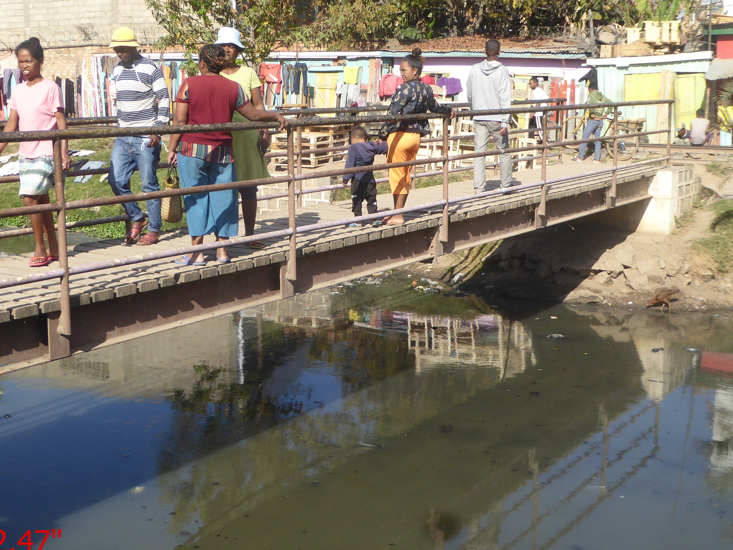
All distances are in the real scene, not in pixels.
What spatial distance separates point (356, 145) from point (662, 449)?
4.38 m

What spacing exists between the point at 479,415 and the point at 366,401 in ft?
3.96

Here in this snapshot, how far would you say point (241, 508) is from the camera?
6822mm

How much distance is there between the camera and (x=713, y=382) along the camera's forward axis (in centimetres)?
995

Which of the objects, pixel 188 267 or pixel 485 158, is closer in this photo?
pixel 188 267

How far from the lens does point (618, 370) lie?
10272 mm

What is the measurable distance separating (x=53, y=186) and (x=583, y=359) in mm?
7090

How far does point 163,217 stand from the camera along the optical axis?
680 centimetres

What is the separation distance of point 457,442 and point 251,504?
223 cm

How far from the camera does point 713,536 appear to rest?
6.53 m

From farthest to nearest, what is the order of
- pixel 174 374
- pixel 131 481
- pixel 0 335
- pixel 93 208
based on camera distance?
1. pixel 93 208
2. pixel 174 374
3. pixel 131 481
4. pixel 0 335

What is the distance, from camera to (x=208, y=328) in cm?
1166

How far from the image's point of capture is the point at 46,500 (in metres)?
6.69

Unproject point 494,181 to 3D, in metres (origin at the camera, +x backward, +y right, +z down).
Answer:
(-12.02, 1.80, -1.32)

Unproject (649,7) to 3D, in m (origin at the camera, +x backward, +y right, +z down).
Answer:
(-25.80, 8.48, -8.02)

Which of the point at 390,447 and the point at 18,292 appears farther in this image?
the point at 390,447

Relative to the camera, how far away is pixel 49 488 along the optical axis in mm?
6879

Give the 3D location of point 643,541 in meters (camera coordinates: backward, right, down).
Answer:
(-6.47, 2.06, 1.98)

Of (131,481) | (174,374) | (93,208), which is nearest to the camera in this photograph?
(131,481)

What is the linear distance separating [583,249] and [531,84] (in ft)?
28.6

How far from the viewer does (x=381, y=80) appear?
20.0 metres

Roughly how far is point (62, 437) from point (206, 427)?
1.34 m

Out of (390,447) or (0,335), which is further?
(390,447)
